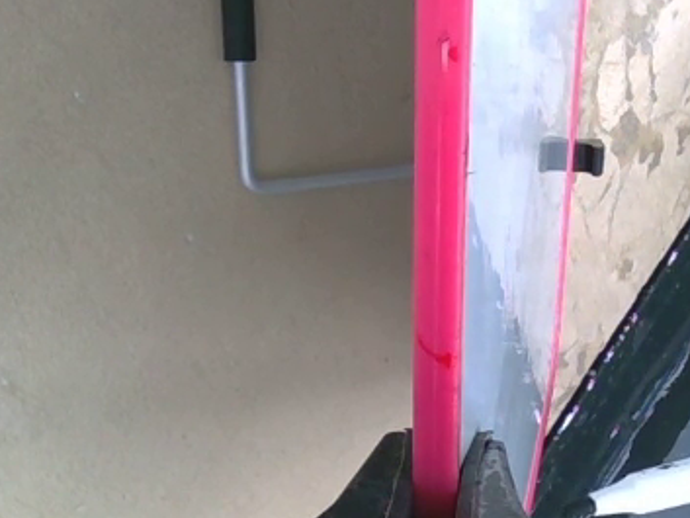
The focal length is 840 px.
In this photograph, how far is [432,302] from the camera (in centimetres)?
10.6

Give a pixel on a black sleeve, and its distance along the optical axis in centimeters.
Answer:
[235,14], 28.2 centimeters

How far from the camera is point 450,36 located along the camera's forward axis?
9.5cm

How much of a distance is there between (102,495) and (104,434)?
0.023 meters

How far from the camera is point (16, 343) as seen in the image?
274 millimetres

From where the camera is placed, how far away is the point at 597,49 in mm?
392

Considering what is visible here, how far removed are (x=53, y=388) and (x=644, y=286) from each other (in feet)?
1.063

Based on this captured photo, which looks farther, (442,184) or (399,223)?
(399,223)

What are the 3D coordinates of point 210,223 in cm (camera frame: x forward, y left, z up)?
(29.9, 4.4, 1.1)

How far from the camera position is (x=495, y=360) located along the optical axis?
136 millimetres

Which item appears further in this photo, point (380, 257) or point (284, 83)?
point (380, 257)

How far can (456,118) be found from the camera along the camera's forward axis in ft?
0.322

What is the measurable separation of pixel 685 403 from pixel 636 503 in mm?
402

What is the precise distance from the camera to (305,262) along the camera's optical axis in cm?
32.6

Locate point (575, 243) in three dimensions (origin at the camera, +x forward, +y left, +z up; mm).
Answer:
(420, -119, 8)

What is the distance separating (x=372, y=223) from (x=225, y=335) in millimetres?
72

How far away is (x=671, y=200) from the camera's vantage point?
45.9 centimetres

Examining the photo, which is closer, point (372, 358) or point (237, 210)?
point (237, 210)
